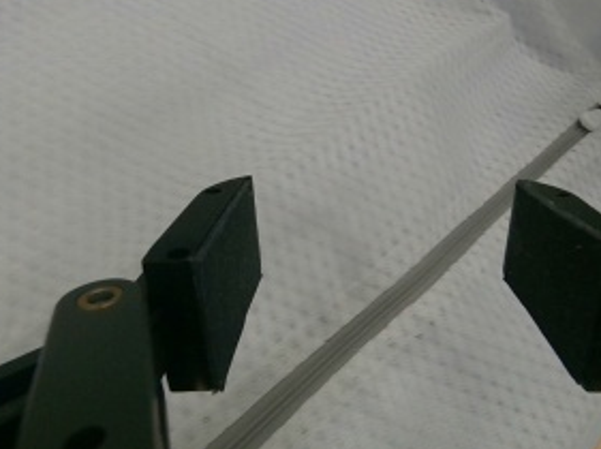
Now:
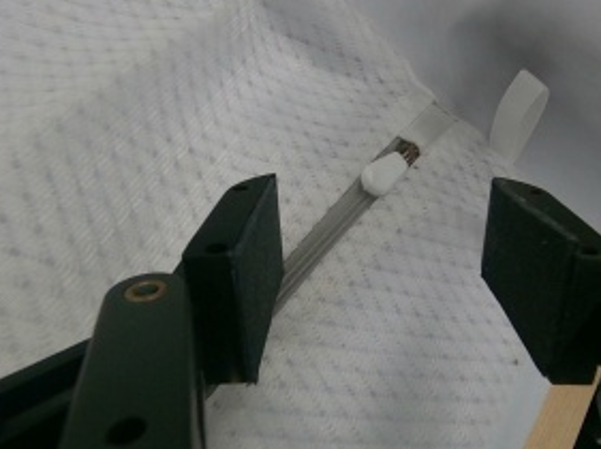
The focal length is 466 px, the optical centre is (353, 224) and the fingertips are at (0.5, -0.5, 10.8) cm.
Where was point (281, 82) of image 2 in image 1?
[522, 69]
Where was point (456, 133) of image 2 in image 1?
out of view
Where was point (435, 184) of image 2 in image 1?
out of view
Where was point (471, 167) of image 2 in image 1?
out of view
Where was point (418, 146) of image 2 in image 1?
out of view
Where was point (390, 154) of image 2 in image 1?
[596, 109]
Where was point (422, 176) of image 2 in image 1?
out of view
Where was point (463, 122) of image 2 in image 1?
out of view
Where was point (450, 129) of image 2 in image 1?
out of view
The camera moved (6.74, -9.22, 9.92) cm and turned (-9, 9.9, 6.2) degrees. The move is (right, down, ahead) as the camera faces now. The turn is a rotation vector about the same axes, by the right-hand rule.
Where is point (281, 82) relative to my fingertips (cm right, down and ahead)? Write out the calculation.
Match in image 1: (522, 69)
Lens distortion: small
With the camera's turn undone = (522, 69) rotated by (9, -9.9, -6.2) degrees = (422, -22)
Disparity in x = 422 - 281 = 141 px
Pixels from centre = 422 - 353 = 69 px
Depth = (focal length * move right - pixels from centre * move ahead) / disparity = (466 * 6.74 - 69 * 9.92) / 141 = (3140.84 - 684.48) / 141 = 2456.36 / 141 = 17.4 cm
Right of the camera = (x - centre x) * depth / focal length = (281 - 353) * 17.4 / 466 = -2.7 cm
Down from the camera = (y - centre y) * depth / focal length = (82 - 224) * 17.4 / 466 = -5.3 cm
From the fingertips = (right, down, depth) - fingertips = (-2.7, -5.3, 17.4) - (0.5, -0.5, 10.8) = (-3.2, -4.8, 6.6) cm
Between the fingers? no
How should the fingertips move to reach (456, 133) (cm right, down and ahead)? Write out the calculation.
Match in image 1: out of view, so can't triangulate
Depth ≈ 18.0 cm
Right of the camera = (x - centre x) * depth / focal length = (456 - 353) * 18.0 / 466 = 4.0 cm
Down from the camera = (y - centre y) * depth / focal length = (133 - 224) * 18.0 / 466 = -3.5 cm
From the fingertips = (right, down, depth) - fingertips = (4.0, -3.5, 18.0) - (0.5, -0.5, 10.8) = (3.5, -3.0, 7.2) cm
Between the fingers? no
